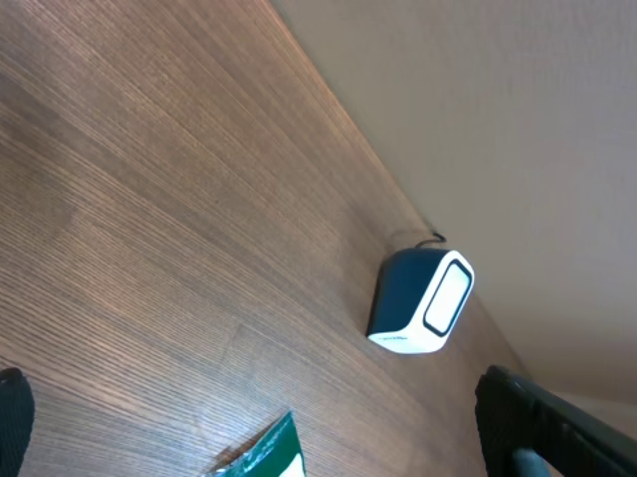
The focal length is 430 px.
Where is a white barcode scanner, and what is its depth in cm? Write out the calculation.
Pixel: (425, 280)
Opposite edges: (376, 291), (461, 309)
Apparent size = sqrt((461 - 376)^2 + (309 - 291)^2) = 87 px
Actual size: about 9.9 cm
Distance from the camera = focal length * actual size / apparent size = 430 * 9.9 / 87 = 48.9 cm
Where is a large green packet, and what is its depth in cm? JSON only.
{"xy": [263, 456], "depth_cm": 37.2}
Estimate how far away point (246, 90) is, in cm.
38.7
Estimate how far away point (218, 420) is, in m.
0.343
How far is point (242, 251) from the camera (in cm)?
37.2
